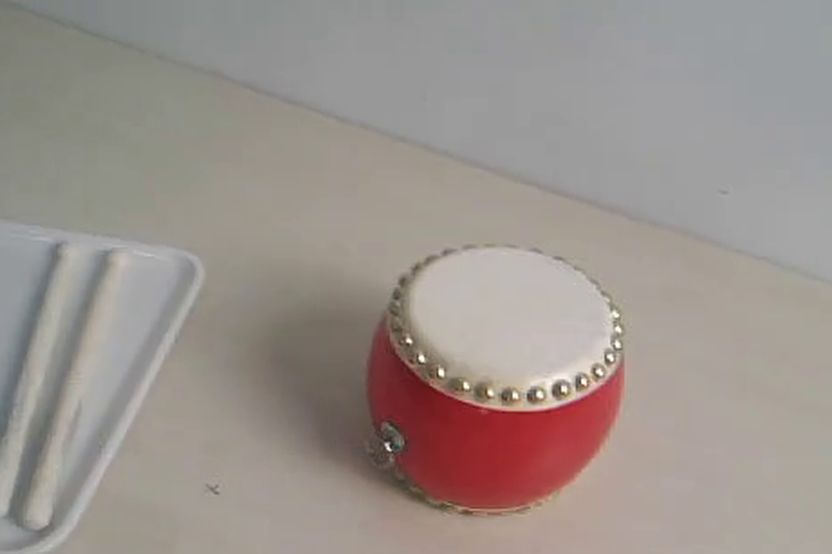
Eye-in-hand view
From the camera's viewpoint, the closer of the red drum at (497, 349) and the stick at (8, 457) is the red drum.
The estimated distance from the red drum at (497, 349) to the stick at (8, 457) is 28 centimeters.
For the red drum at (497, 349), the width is 13 centimeters.
